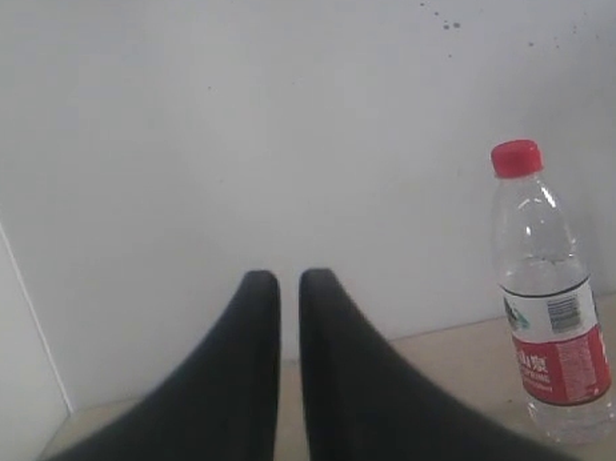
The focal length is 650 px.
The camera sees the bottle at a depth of 0.48m.
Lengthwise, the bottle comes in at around 0.24m.
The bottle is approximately 0.06m in width.
